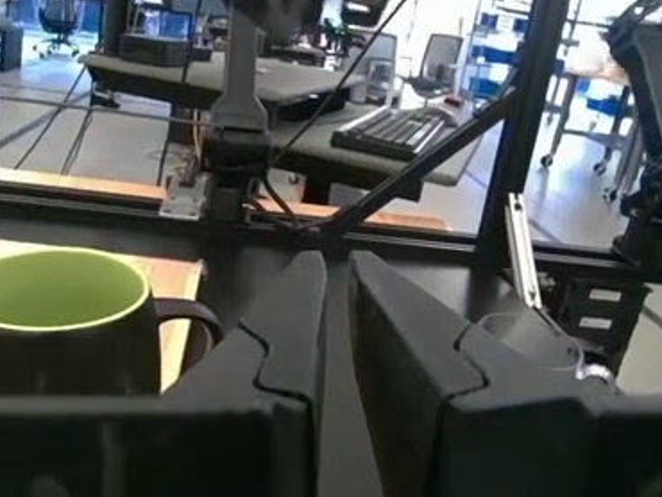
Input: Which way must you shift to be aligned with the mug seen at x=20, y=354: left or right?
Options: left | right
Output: left
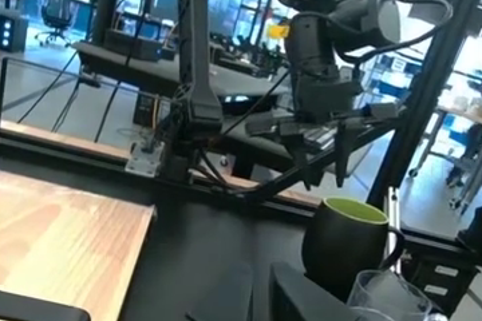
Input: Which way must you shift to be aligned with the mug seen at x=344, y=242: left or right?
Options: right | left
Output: right
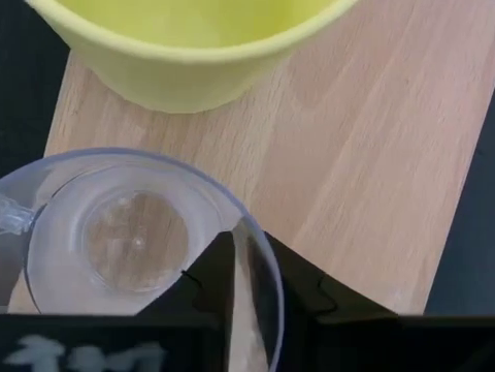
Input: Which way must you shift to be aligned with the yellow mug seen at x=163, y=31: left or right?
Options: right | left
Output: left
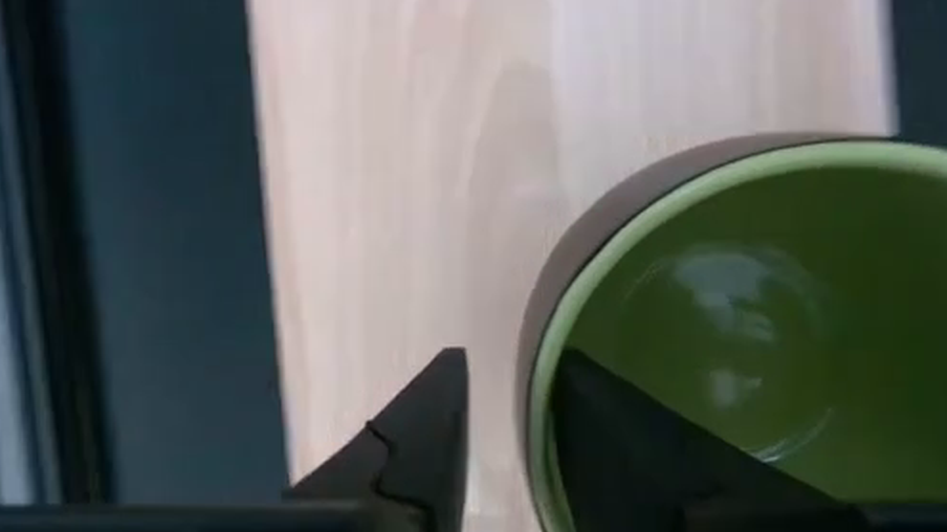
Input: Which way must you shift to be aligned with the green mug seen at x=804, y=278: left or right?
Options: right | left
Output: right
